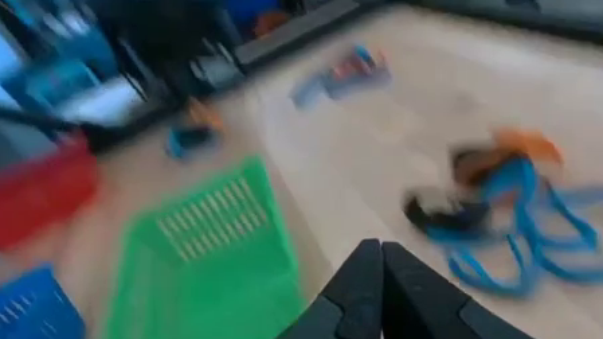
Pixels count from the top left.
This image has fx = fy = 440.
As seen in the picture, which way should the gripper move horizontally to close the gap between itself and the green basket at 208,293? left
Suppose the gripper extends 0.4 metres forward. Do the fingertips end up short of the point level with the green basket at 208,293? no
